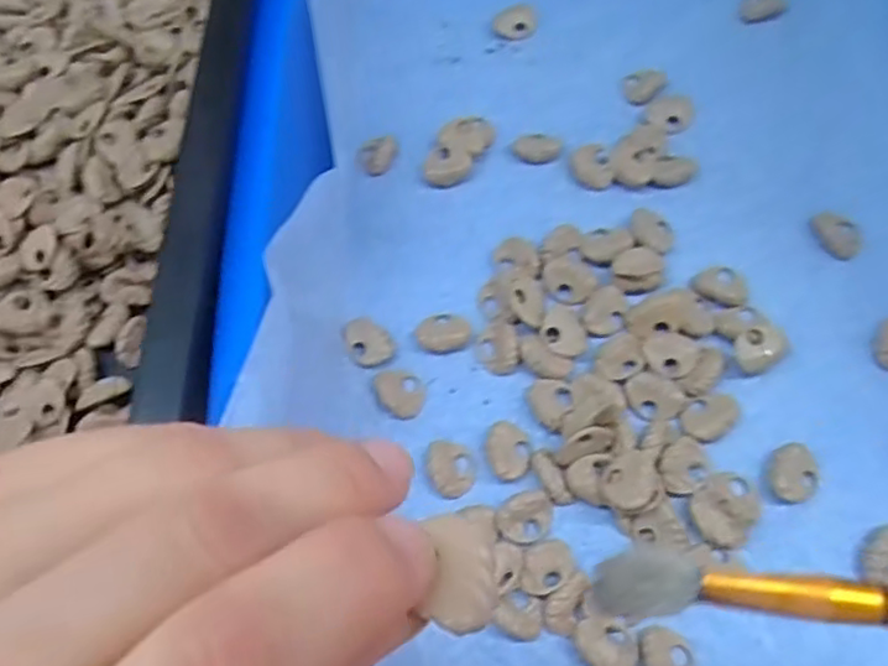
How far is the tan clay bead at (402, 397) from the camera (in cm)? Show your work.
Endpoints: (372, 389), (425, 389)
Actual size ≈ 2.2 cm
Apparent size = 425 − 372 = 53 px
Focal length ≈ 740 px
Depth = focal length × actual size ÷ apparent size = 740 × 2.2 ÷ 53 = 30.7 cm
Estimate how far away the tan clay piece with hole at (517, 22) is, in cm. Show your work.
Endpoints: (491, 22), (537, 22)
Actual size ≈ 2.4 cm
Apparent size = 537 − 491 = 46 px
Depth = focal length × actual size ÷ apparent size = 740 × 2.4 ÷ 46 = 38.6 cm
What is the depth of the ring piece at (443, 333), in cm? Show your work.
Endpoints: (414, 333), (471, 333)
Actual size ≈ 2.5 cm
Apparent size = 471 − 414 = 57 px
Depth = focal length × actual size ÷ apparent size = 740 × 2.5 ÷ 57 = 32.5 cm
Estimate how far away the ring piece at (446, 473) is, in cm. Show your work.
Endpoints: (449, 441), (449, 499)
Actual size ≈ 2.3 cm
Apparent size = 499 − 441 = 58 px
Depth = focal length × actual size ÷ apparent size = 740 × 2.3 ÷ 58 = 29.3 cm
